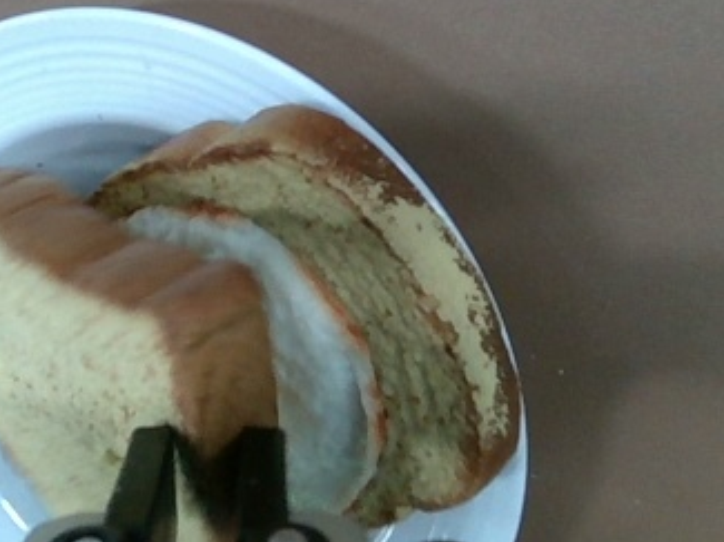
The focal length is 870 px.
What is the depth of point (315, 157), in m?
0.177
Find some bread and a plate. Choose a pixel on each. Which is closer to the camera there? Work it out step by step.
Bread: at (292, 168), depth ~ 17.8 cm
Plate: at (70, 90), depth ~ 22.1 cm
Depths: 17.8 < 22.1
Answer: bread
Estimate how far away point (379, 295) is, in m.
0.178
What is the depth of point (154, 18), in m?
0.203
